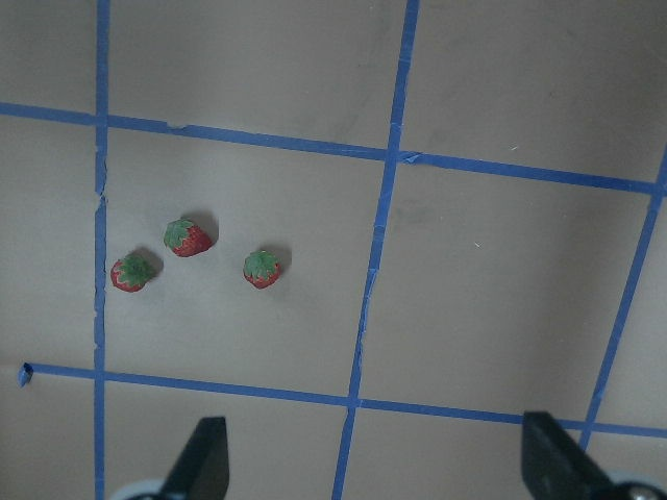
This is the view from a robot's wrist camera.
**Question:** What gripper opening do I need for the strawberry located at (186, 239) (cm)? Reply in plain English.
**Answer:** The width of the strawberry located at (186, 239) is 3.4 cm.

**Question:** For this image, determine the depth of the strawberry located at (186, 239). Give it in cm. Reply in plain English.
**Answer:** The strawberry located at (186, 239) sits 39.4 cm from the camera.

